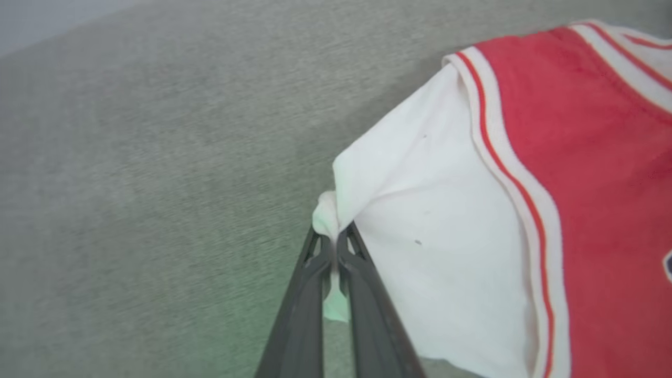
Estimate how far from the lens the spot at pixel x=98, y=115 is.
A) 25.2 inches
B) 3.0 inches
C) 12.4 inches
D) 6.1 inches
D
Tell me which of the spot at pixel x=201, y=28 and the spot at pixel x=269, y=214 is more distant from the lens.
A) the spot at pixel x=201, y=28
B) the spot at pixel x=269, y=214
A
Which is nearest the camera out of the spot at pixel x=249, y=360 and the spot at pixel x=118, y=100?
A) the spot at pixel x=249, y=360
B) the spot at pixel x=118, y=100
A
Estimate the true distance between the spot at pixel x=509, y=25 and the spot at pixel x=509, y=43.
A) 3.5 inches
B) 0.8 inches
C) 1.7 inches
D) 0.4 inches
C
